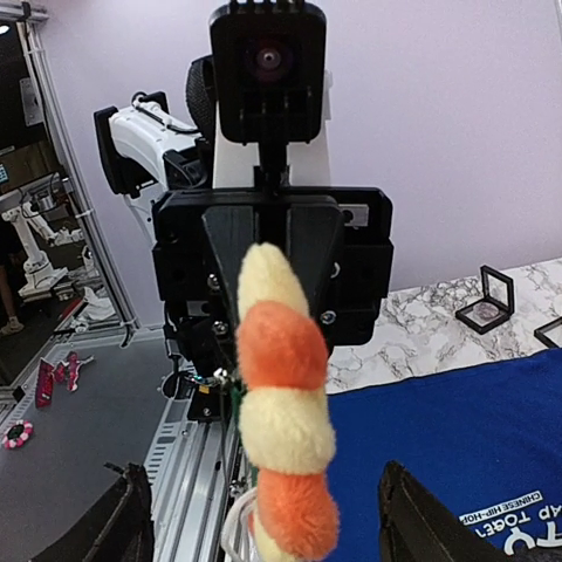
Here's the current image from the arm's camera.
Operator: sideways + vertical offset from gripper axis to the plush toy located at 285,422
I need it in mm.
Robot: Right 2 mm and up 47 mm
